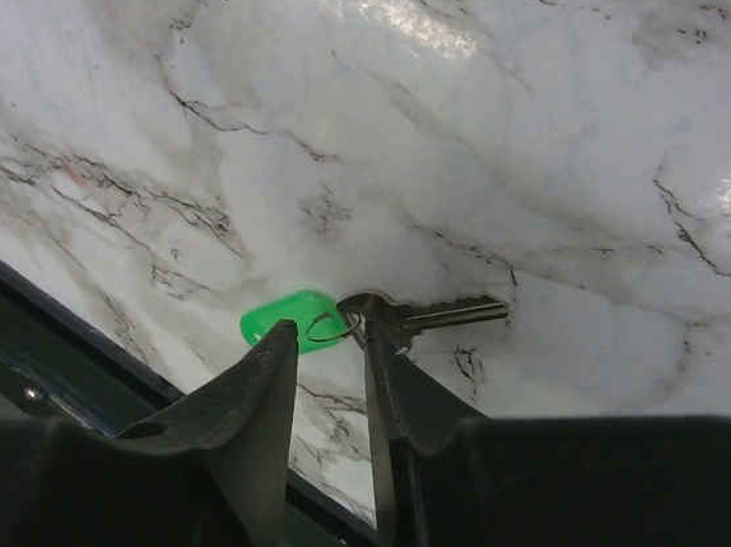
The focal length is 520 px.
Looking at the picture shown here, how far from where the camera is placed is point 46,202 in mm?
204

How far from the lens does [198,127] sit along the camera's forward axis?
0.148 m

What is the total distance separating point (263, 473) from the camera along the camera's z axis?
3.57 inches

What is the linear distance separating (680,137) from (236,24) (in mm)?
101

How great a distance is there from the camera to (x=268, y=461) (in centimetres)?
9.5

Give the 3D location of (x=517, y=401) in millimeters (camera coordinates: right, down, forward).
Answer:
(45, 38, 156)

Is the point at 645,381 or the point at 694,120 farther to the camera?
the point at 645,381

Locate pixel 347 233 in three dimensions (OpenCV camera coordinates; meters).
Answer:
(-0.005, -0.011, 0.147)

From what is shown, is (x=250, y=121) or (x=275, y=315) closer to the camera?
(x=250, y=121)

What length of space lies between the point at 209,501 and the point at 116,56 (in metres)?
0.136

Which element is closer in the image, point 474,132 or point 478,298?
point 474,132

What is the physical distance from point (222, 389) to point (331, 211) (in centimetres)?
6.7

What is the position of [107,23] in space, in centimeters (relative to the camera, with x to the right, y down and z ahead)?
(-7.2, -7.0, 14.0)

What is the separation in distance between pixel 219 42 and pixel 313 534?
24.5cm

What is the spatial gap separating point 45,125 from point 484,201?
155mm

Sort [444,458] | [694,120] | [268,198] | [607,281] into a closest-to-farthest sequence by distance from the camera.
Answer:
[444,458], [694,120], [607,281], [268,198]

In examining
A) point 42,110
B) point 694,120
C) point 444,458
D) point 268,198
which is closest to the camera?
point 444,458

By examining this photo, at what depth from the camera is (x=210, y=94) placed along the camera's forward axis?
139 mm

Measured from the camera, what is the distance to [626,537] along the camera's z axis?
0.030 m

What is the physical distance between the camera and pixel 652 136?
0.331 feet

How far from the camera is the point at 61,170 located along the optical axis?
188mm

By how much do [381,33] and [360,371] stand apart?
0.109 meters

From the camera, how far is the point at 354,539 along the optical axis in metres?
0.260
